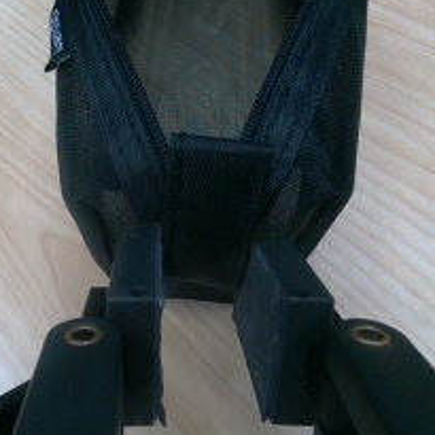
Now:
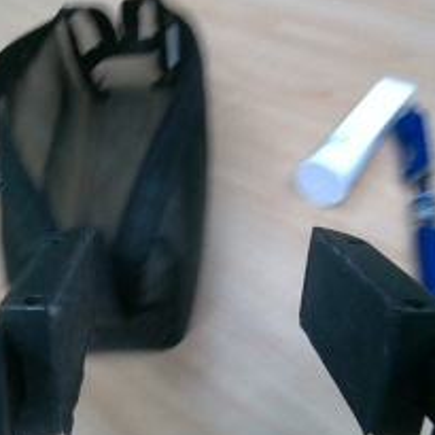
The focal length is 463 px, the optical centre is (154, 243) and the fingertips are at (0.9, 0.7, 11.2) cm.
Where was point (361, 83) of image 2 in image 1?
out of view
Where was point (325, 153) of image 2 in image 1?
out of view
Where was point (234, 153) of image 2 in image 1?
[376, 84]
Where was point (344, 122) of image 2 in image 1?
out of view
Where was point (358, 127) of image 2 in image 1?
out of view
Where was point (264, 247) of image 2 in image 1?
[419, 225]
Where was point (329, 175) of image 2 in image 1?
out of view
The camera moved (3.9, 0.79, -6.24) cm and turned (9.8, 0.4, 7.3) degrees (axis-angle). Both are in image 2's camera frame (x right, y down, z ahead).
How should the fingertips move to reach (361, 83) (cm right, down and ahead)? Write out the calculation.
Same point in image 1: out of view, so can't triangulate
Estimated depth ≈ 29.5 cm
Right of the camera ≈ 13.3 cm
Down from the camera ≈ -10.3 cm
Offset = (right, down, depth) − fingertips = (13.3, -10.3, 29.5) − (0.9, 0.7, 11.2) = (12.4, -11.0, 18.3) cm
Is that point where the fingertips would close? no
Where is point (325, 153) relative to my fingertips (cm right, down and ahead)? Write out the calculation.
Same point in image 1: out of view, so can't triangulate
Estimated depth ≈ 22.5 cm
Right of the camera = (x − centre x) × depth / focal length = (325 − 154) × 22.5 / 463 = 8.3 cm
Down from the camera = (y − centre y) × depth / focal length = (153 − 243) × 22.5 / 463 = -4.4 cm
Offset = (right, down, depth) − fingertips = (8.3, -4.4, 22.5) − (0.9, 0.7, 11.2) = (7.4, -5.1, 11.3) cm
Is that point where the fingertips would close? no
